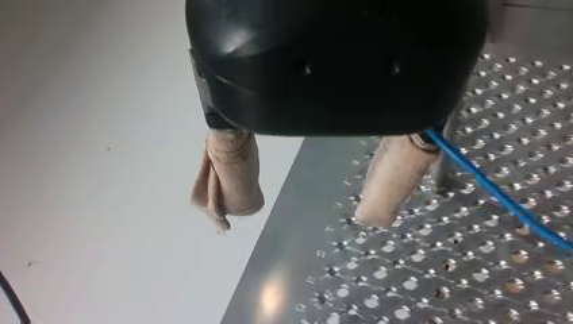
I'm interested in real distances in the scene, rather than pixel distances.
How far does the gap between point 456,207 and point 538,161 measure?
0.230 ft

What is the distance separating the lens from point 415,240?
11.29 inches

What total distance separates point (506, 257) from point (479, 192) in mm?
49

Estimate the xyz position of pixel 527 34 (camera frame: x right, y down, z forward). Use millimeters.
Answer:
(206, -122, 358)

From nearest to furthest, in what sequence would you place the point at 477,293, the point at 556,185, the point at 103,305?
1. the point at 477,293
2. the point at 556,185
3. the point at 103,305

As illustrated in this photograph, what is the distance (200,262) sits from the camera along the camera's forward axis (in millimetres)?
312

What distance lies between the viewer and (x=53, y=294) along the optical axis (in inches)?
12.75

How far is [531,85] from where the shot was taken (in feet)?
1.087

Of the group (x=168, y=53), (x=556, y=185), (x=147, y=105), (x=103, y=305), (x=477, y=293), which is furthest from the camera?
(x=168, y=53)

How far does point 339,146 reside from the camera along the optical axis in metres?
0.339

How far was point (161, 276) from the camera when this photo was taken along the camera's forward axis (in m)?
0.312

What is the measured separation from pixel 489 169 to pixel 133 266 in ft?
0.920

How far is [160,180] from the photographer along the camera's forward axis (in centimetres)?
35.9

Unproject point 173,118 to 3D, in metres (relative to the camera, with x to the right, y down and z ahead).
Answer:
(-0.113, -0.054, 0.394)

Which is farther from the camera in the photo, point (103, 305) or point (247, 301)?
point (103, 305)

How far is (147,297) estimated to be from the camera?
0.305m

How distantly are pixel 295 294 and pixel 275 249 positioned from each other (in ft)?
0.123

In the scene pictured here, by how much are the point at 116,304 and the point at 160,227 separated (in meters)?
0.065

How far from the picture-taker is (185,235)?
1.070 feet

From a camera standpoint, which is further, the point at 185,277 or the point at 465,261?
the point at 185,277

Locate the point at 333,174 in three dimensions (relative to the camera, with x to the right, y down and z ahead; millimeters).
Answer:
(33, 0, 327)

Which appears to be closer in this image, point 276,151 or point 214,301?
point 214,301

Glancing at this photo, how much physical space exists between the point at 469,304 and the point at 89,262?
0.932ft
